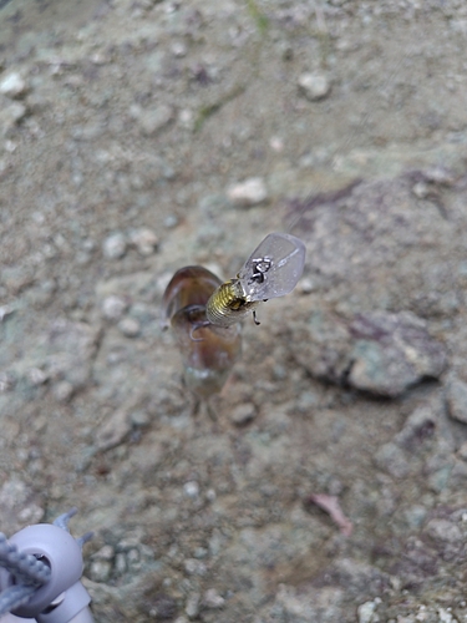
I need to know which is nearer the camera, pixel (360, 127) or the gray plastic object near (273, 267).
The gray plastic object near (273, 267)
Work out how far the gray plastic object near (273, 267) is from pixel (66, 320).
Approx. 9.5 cm
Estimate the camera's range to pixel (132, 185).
Approx. 28.5 cm
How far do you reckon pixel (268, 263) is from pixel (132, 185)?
Approx. 10.2 cm
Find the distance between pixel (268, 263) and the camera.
Approx. 19.4 cm
